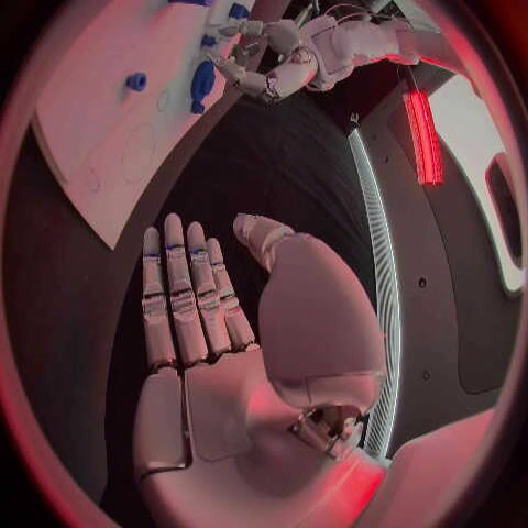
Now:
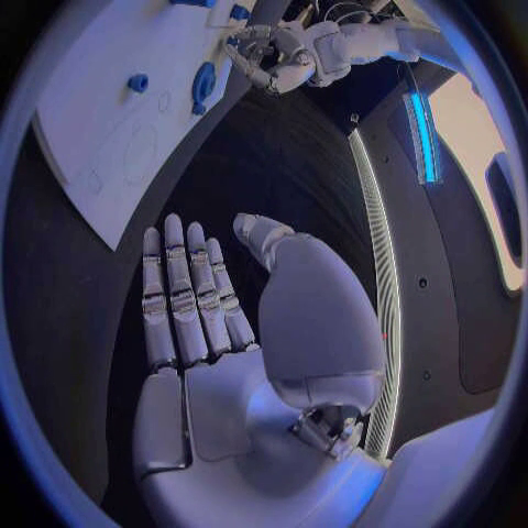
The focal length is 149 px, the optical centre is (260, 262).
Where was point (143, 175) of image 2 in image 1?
[142, 174]
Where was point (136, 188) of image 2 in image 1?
[135, 187]
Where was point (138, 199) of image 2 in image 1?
[136, 198]
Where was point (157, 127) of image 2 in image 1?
[156, 125]
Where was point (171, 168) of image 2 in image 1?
[170, 168]
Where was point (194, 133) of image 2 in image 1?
[193, 133]
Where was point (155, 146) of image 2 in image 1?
[154, 145]
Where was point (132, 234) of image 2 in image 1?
[131, 234]
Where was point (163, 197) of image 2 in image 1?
[162, 196]
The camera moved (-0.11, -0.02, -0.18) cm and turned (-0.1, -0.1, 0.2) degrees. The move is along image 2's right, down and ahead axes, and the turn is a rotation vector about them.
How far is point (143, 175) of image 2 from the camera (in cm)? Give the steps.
Match in image 1: (142, 174)
Lens distortion: too large to triangulate
Estimated depth ≈ 16.0 cm
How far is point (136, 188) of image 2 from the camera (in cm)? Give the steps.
Match in image 1: (135, 187)
Lens distortion: too large to triangulate
Estimated depth ≈ 15.7 cm
